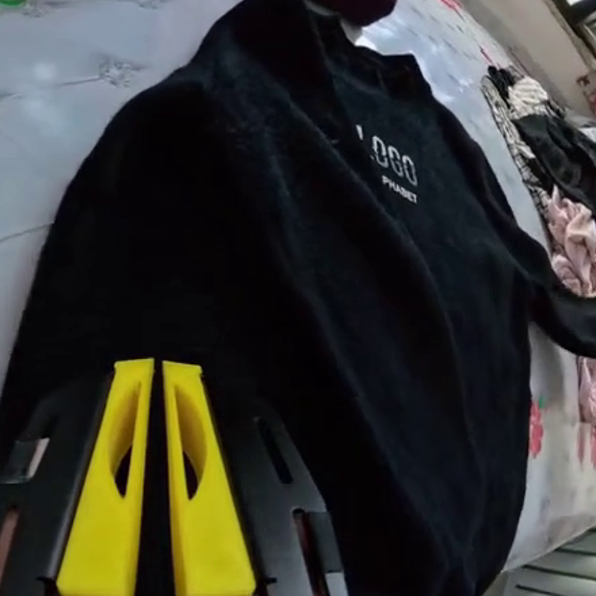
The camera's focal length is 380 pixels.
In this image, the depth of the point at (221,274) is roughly 25.6 centimetres.
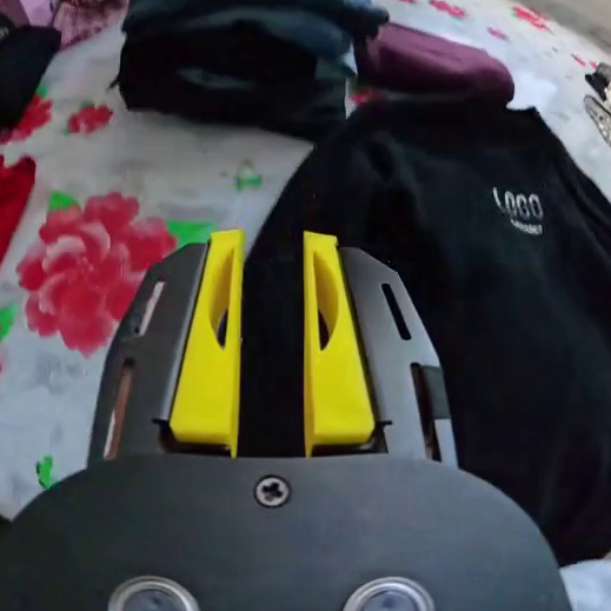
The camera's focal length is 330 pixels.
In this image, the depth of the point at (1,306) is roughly 32.6 centimetres.
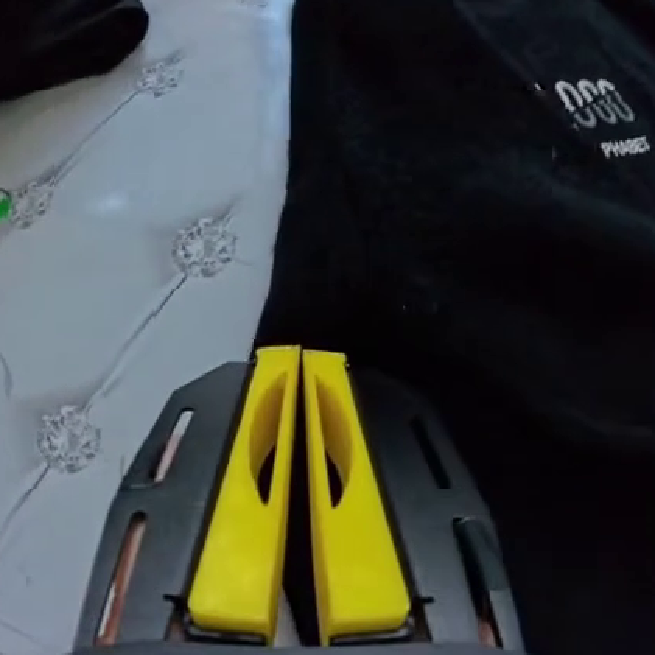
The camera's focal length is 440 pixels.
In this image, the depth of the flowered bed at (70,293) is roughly 22.5 centimetres.
